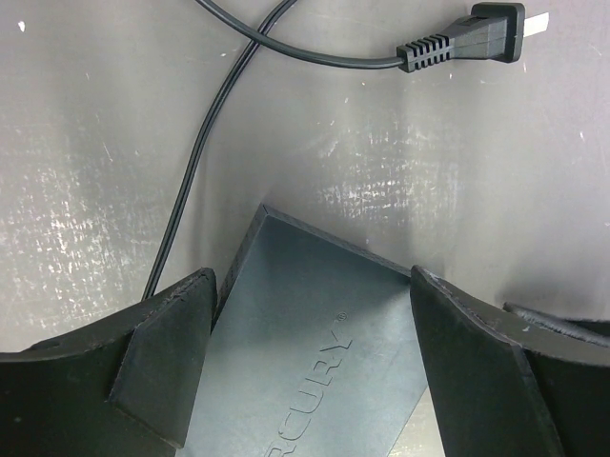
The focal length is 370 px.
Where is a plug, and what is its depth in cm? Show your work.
Location: (490, 33)
Edges: (417, 40), (545, 27)
Span in pixels = √((545 - 417)² + (40 - 27)²) = 129 px
Actual span ≈ 5.0 cm
Distance = focal length · actual span / span in pixels = 370 · 5.0 / 129 = 14.3 cm
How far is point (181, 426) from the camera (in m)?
0.112
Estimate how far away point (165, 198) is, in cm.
14.8
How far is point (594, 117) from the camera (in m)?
0.180
